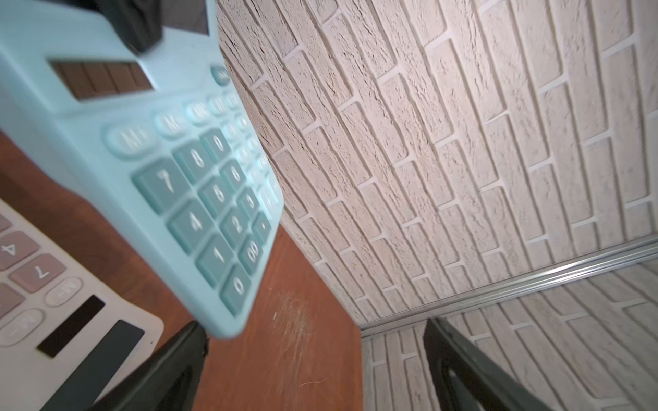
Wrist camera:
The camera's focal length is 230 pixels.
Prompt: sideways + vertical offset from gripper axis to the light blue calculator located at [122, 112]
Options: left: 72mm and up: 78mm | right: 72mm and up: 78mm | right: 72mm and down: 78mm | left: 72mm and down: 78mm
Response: left: 72mm and up: 78mm

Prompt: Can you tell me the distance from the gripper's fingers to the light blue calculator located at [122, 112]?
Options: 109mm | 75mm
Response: 109mm

